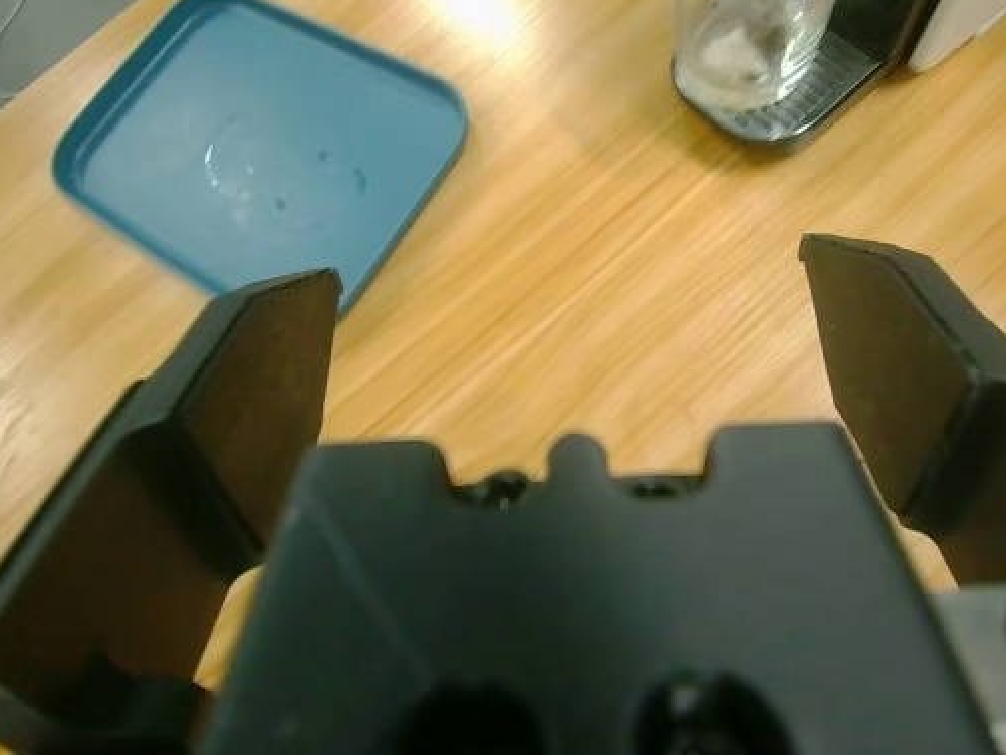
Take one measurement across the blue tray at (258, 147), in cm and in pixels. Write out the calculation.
True size: about 16.8 cm
Edge pixels: (174, 268), (338, 34)
Apparent size = sqrt((338 - 174)^2 + (268 - 34)^2) = 286 px
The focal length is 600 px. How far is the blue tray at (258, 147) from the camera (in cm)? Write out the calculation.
Distance = focal length * true size / apparent size = 600 * 16.8 / 286 = 35.2 cm
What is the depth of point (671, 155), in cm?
31.2
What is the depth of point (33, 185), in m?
0.374
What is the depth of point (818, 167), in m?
0.297
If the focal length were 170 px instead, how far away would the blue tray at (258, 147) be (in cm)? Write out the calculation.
Distance = focal length * true size / apparent size = 170 * 16.8 / 286 = 10.0 cm
